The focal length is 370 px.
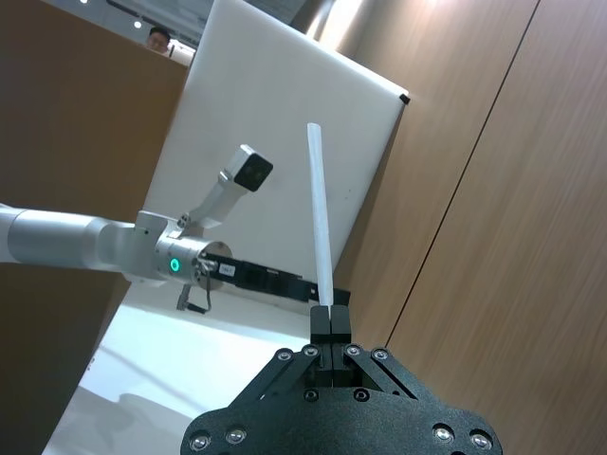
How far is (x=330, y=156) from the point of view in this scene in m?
0.933

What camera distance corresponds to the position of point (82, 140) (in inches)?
30.12

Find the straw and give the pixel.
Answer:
(317, 209)

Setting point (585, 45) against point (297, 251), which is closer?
point (585, 45)

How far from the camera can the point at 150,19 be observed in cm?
460.2

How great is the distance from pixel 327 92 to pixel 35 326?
859 mm

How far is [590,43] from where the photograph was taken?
1.687 ft

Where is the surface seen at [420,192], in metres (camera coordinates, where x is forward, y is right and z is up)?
(0.769, 0.238, 0.072)

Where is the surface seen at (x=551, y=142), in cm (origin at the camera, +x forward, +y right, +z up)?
(51.8, 34.6, 12.0)

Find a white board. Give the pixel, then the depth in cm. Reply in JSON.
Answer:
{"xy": [274, 123], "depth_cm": 87.9}

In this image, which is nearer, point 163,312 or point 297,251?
point 163,312

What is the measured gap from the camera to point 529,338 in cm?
47.1

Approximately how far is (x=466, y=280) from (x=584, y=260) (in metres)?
0.176

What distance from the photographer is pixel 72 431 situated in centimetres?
44.3

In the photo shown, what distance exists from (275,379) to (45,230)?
42.7 cm

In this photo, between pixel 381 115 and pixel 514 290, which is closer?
pixel 514 290

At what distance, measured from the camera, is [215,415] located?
10.6 cm

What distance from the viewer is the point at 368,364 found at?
0.465 feet

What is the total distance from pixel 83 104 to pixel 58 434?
1.992 feet
